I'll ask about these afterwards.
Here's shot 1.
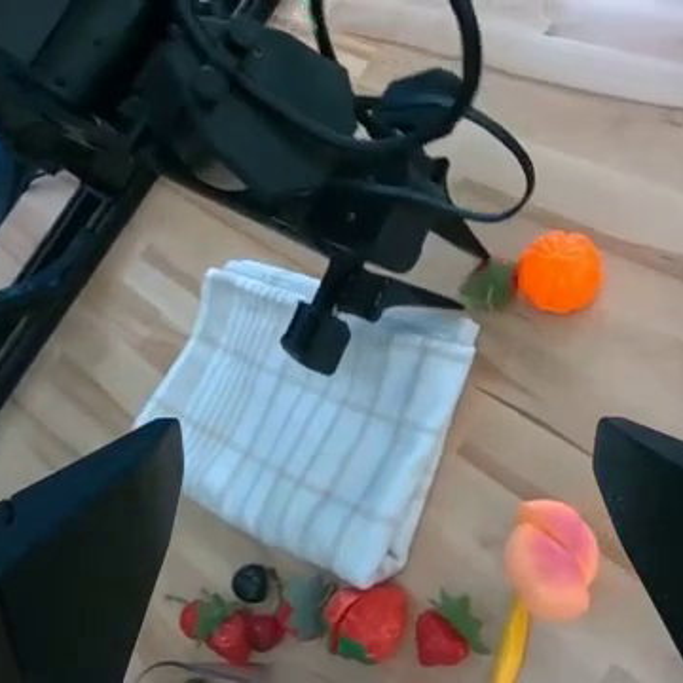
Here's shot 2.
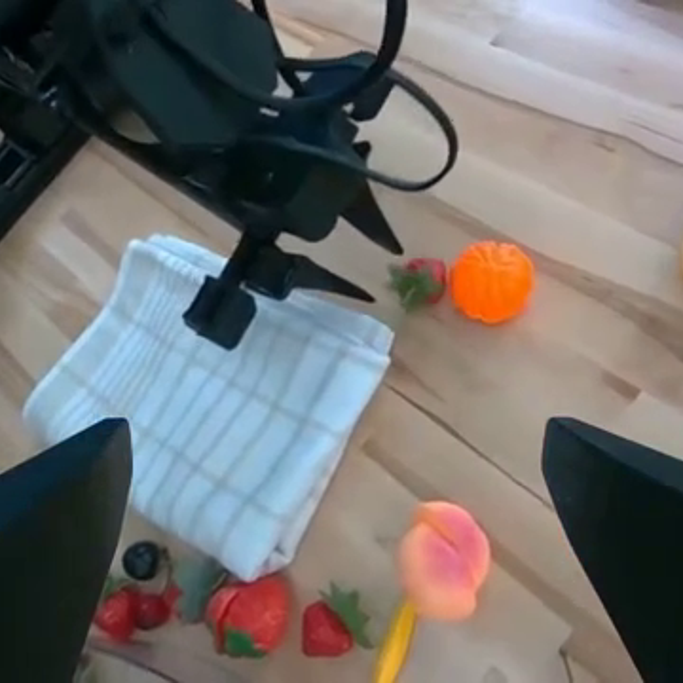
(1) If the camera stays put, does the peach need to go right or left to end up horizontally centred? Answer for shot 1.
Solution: Left
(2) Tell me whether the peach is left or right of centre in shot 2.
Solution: Right
